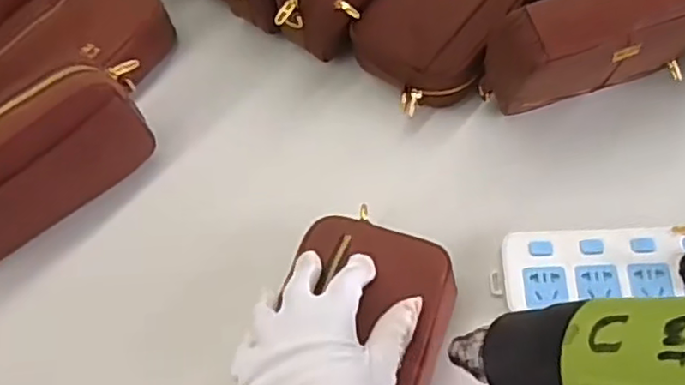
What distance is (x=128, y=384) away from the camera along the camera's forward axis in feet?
1.792

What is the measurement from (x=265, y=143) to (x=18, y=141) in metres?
0.204

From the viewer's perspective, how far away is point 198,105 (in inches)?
25.86

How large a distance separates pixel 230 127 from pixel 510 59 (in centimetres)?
27.6

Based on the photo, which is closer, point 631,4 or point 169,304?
point 631,4

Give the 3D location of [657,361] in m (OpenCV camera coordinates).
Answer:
(0.134, 0.071, 0.272)

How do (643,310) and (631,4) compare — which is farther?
(631,4)

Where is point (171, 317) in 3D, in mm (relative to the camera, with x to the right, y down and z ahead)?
(-136, 100, 556)

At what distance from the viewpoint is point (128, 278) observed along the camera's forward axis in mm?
574

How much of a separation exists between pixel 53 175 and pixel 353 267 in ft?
0.891

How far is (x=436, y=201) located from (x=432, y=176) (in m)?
0.025

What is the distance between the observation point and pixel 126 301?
0.565 m

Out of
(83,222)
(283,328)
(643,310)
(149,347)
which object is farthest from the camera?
(83,222)

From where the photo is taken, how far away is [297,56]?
67.6cm

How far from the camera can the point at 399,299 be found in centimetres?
48.0

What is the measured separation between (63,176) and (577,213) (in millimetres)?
450

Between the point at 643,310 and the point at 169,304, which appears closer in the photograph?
the point at 643,310

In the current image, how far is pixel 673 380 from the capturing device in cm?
26.3

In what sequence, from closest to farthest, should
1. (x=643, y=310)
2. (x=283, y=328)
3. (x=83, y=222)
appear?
(x=643, y=310) → (x=283, y=328) → (x=83, y=222)

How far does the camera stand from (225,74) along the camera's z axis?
67.5 centimetres

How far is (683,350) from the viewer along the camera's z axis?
0.863 ft

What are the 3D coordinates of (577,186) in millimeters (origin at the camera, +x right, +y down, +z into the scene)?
(220, -6, 593)

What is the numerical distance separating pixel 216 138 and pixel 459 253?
25.3 centimetres
